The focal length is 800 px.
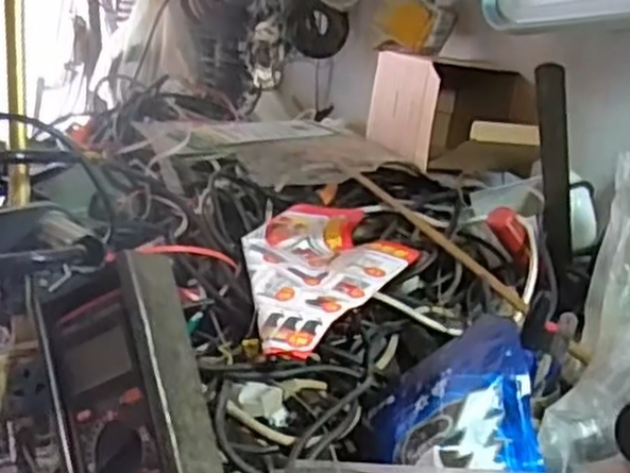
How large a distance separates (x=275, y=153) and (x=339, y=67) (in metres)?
0.52

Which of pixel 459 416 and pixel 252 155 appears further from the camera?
pixel 252 155

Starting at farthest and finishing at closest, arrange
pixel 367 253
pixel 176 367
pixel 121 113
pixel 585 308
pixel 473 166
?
pixel 121 113
pixel 473 166
pixel 367 253
pixel 585 308
pixel 176 367

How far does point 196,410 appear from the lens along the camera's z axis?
21.95 inches

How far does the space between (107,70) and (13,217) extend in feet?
4.36

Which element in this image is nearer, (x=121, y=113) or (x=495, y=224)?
(x=495, y=224)

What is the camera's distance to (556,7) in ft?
3.19

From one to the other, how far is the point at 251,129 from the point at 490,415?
655 millimetres

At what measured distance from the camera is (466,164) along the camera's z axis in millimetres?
1001

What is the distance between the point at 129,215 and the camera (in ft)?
3.02

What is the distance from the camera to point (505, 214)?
0.84 metres

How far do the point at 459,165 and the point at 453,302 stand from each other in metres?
0.18

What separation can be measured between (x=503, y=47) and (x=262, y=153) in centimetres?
37.6

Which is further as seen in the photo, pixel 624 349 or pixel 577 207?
pixel 577 207

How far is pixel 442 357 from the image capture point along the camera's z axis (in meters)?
0.66

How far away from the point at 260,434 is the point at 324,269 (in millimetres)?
217

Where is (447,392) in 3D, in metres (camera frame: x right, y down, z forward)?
(0.104, 0.122, 0.622)

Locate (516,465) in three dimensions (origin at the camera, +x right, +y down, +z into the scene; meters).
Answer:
(0.146, 0.166, 0.577)

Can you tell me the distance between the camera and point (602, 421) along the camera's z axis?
64.4cm

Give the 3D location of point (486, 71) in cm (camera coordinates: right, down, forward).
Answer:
(25.5, -24.6, 118.7)

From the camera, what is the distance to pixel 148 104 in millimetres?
1191

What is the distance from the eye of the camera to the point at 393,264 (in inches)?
34.26

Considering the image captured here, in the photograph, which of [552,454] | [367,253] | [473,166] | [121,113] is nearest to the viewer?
[552,454]
